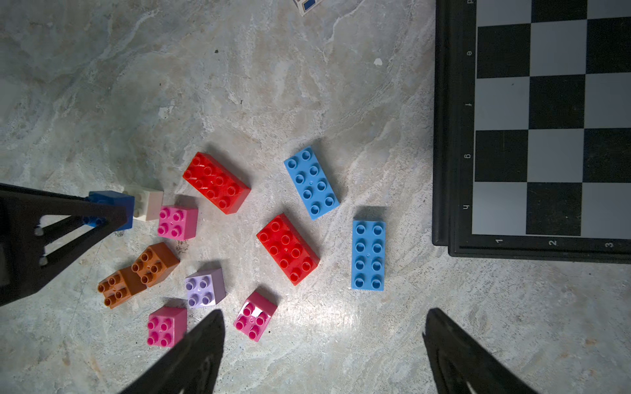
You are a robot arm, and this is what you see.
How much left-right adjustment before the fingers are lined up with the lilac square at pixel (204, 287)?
left 0.125m
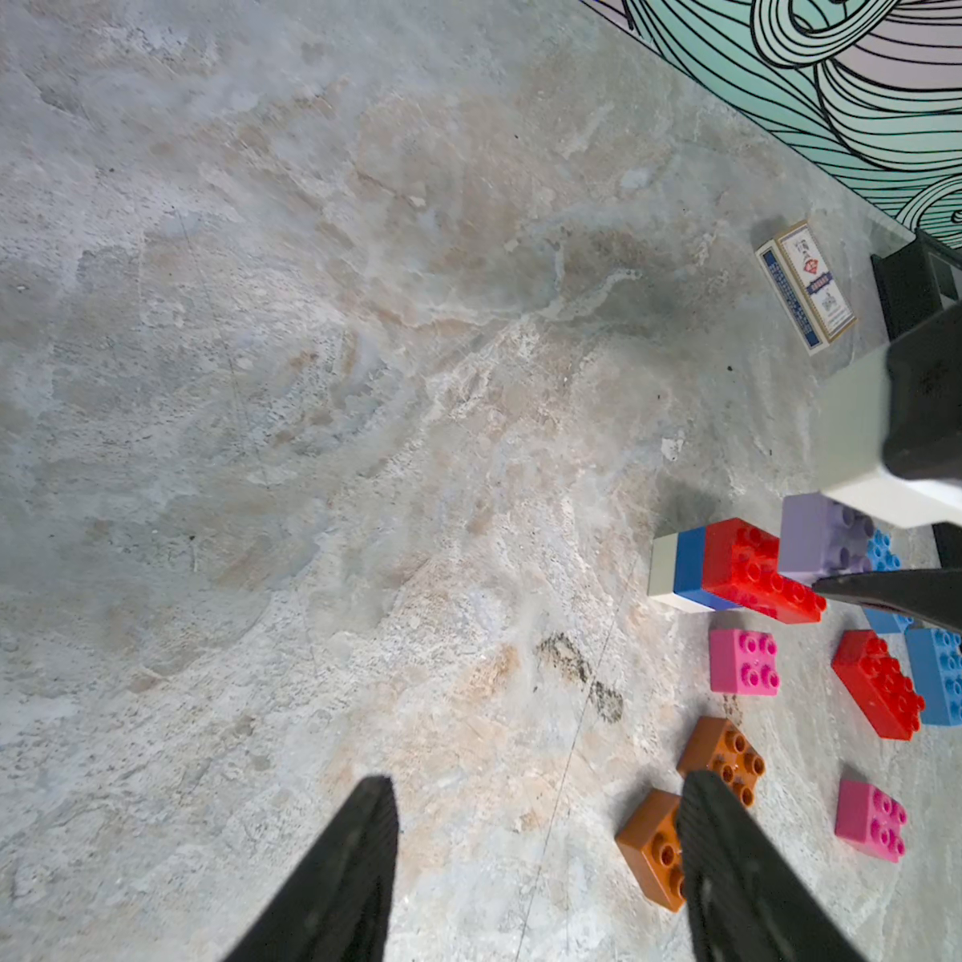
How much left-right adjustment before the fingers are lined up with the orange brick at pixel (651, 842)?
right 0.052m
